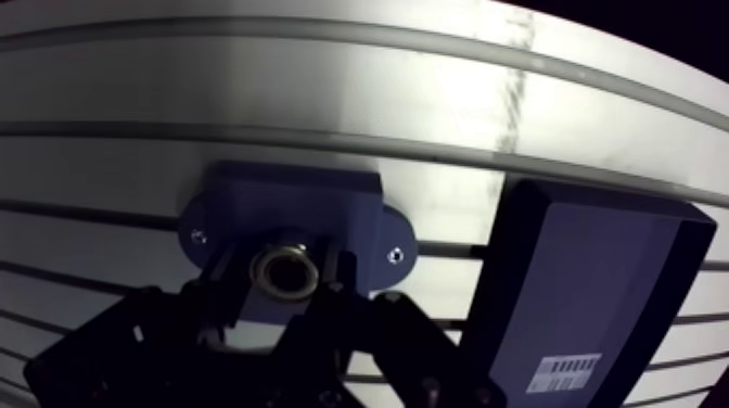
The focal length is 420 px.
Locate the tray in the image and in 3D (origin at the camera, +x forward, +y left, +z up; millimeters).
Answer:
(608, 271), at (212, -146, -33)

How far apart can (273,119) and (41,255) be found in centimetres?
18.3

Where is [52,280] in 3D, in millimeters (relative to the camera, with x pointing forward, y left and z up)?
(220, 205, -44)

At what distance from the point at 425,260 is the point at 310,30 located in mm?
126

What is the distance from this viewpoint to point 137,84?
169 mm

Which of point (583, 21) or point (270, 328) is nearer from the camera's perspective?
point (583, 21)

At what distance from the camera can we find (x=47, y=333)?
0.789 ft

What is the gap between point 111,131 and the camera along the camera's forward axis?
183 mm

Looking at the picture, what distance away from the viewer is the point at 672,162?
0.19m

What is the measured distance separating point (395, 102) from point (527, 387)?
0.687ft

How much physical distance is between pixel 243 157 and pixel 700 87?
252mm

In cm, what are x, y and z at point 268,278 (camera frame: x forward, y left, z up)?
(17.5, 3.9, -2.7)

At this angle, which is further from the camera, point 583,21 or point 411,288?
point 411,288

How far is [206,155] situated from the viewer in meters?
0.19

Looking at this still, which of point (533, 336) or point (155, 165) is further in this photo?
point (533, 336)

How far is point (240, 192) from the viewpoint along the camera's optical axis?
0.17 m

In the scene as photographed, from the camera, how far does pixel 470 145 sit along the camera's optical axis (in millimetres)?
185

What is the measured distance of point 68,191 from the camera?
0.19 m
